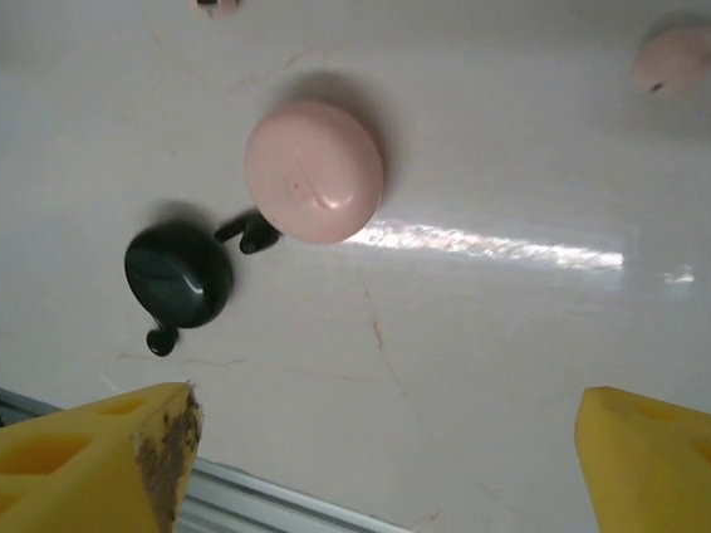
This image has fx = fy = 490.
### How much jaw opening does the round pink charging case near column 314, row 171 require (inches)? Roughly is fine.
2

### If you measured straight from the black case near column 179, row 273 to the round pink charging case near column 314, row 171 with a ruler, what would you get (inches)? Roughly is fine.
3

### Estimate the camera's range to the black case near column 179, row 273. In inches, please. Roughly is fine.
8

